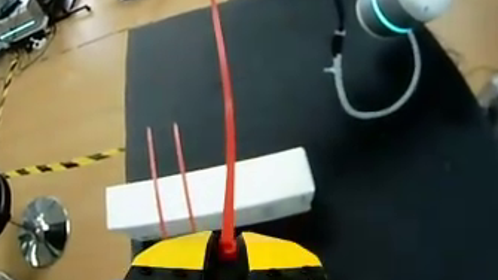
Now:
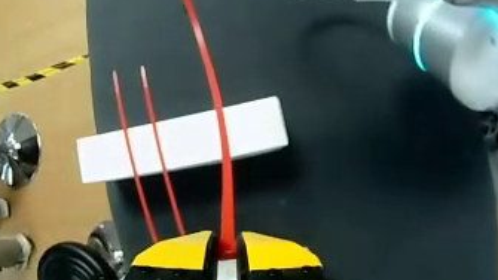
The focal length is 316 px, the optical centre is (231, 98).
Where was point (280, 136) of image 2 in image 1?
[306, 182]
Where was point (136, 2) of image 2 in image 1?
[172, 78]
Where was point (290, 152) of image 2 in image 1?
[321, 216]
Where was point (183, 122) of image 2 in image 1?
[212, 172]
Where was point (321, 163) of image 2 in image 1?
[352, 220]
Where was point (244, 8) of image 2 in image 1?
[272, 82]
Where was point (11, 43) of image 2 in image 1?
[48, 130]
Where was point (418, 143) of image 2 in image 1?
[450, 193]
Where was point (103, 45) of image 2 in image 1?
[139, 112]
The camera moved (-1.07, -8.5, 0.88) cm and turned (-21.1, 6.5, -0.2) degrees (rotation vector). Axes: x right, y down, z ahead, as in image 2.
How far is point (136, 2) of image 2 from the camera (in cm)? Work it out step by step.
Match in image 1: (172, 78)
Lens distortion: too large to triangulate
Estimated depth: about 56.0 cm
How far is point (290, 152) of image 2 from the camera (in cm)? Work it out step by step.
Match in image 1: (321, 216)
Lens distortion: too large to triangulate
Estimated depth: about 48.1 cm
